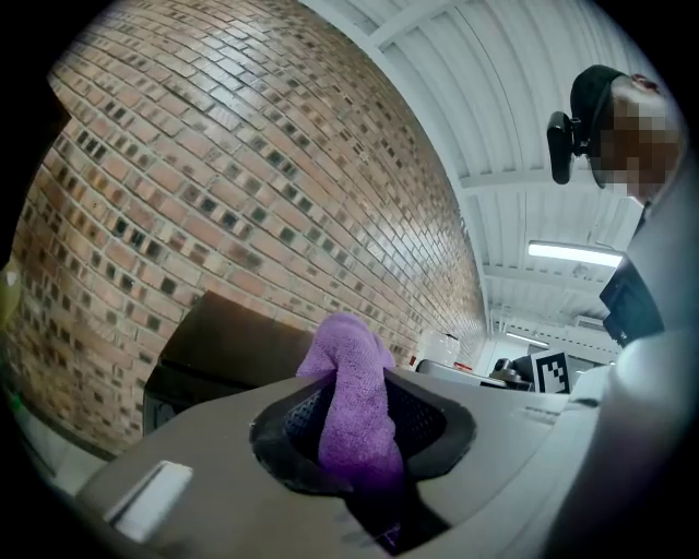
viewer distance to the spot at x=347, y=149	565 millimeters
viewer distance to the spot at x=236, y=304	424 millimeters
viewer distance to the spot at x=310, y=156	487 millimeters
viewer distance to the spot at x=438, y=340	879 millimeters
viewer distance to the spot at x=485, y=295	2605 millimeters
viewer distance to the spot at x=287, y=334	441 millimeters
